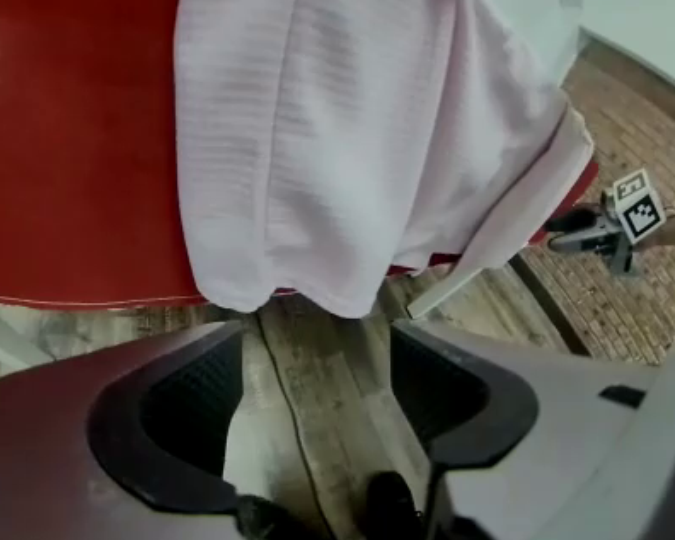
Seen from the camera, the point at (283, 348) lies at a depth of 71.0 centimetres.
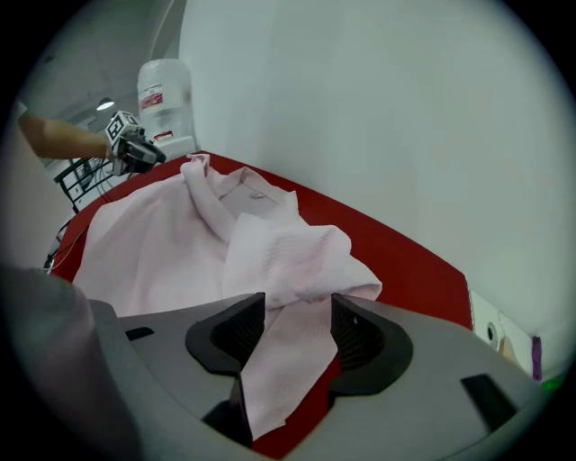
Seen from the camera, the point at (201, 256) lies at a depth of 16.5 centimetres.
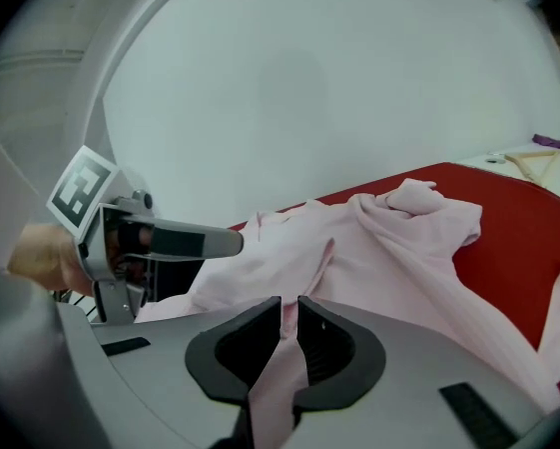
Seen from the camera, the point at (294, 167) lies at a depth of 45.9 centimetres.
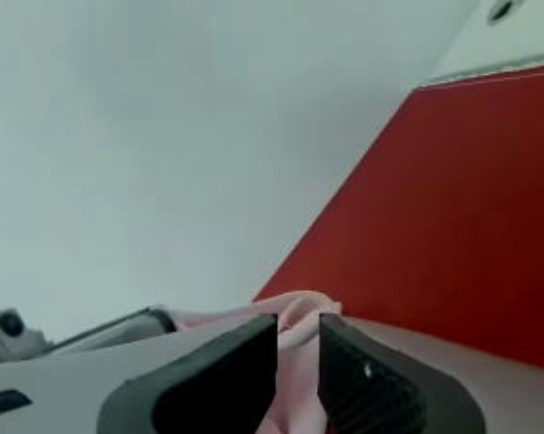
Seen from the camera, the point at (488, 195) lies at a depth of 12.3 centimetres.
